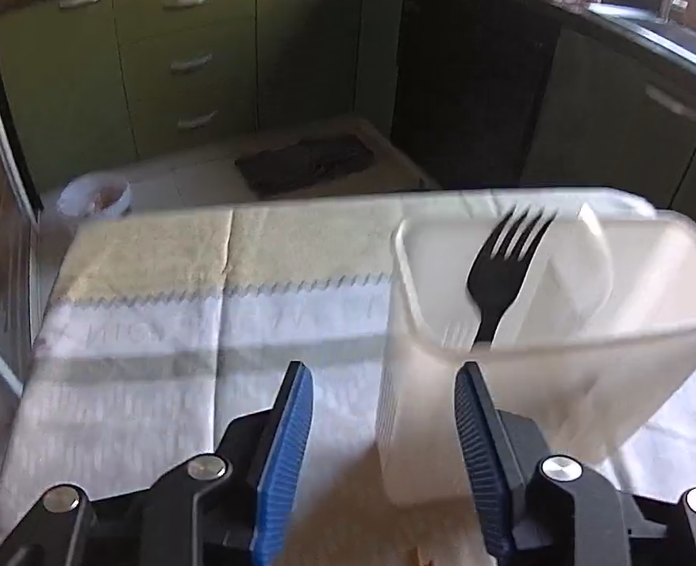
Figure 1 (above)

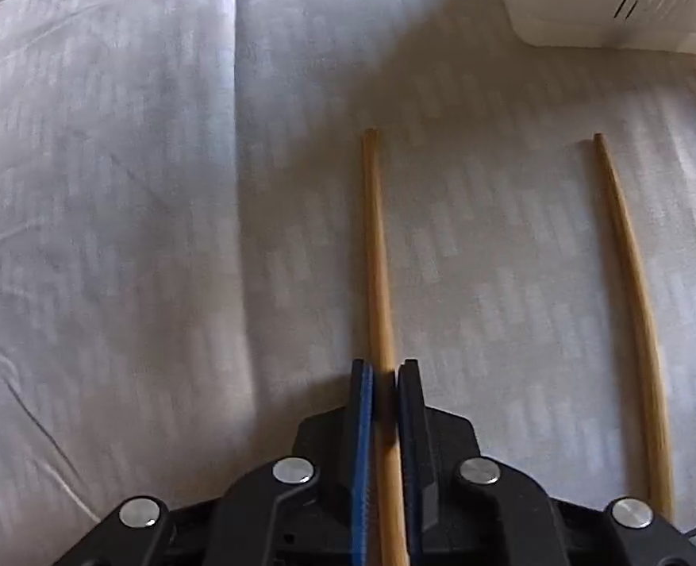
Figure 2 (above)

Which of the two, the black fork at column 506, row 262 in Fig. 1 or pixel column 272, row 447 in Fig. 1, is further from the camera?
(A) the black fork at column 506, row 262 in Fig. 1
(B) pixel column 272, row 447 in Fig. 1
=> A
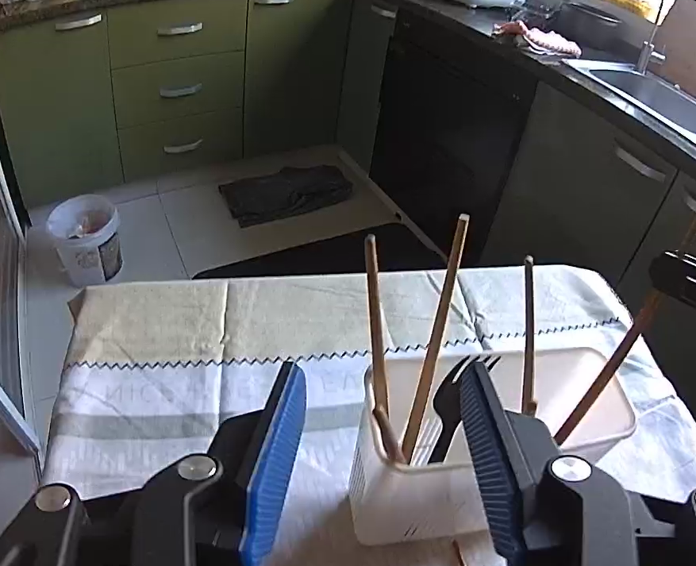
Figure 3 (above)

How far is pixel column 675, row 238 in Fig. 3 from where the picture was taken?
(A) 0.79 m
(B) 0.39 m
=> A
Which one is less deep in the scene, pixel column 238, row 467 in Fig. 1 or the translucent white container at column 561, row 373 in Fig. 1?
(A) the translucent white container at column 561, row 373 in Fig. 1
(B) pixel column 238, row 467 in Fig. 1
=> B
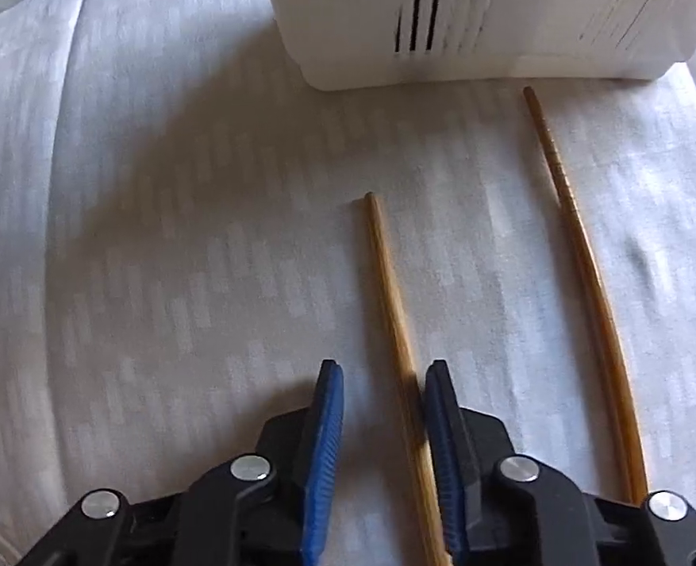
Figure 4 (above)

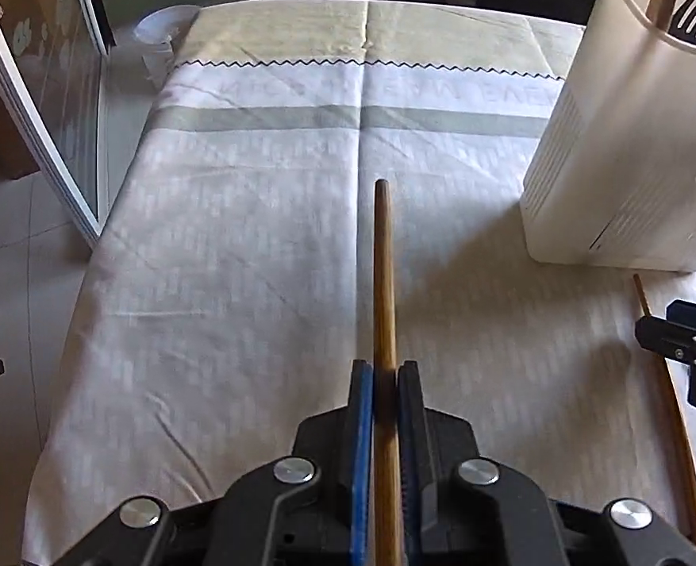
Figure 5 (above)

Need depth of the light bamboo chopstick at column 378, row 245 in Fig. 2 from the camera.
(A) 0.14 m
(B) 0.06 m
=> A
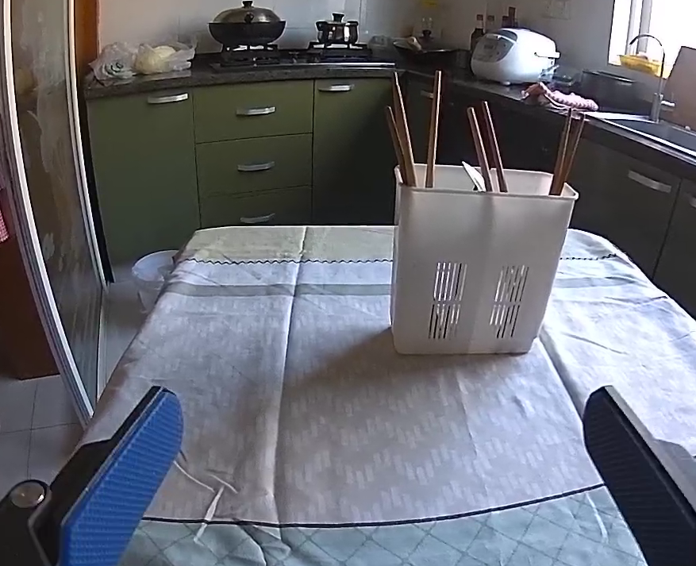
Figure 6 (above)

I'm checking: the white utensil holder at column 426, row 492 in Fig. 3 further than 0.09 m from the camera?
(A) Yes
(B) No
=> A
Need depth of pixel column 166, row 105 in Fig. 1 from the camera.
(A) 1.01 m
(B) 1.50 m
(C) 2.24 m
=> B
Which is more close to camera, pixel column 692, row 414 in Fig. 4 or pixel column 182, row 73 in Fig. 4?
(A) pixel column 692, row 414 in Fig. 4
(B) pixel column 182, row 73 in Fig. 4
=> A
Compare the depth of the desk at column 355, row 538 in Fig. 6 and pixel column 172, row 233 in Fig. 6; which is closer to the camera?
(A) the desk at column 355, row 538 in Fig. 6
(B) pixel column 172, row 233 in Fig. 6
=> A
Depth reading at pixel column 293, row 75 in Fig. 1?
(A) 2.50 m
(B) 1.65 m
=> B
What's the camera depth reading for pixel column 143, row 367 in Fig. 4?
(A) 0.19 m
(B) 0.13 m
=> B
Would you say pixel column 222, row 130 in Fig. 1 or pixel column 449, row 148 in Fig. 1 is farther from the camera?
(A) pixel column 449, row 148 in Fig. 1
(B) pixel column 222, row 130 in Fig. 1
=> B
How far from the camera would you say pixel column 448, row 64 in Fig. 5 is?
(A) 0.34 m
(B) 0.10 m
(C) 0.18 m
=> A
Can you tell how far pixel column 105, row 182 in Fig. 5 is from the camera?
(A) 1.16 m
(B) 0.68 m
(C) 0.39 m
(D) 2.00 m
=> A
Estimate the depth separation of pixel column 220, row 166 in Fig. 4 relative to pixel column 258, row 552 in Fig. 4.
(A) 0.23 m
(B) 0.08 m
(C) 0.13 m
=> B
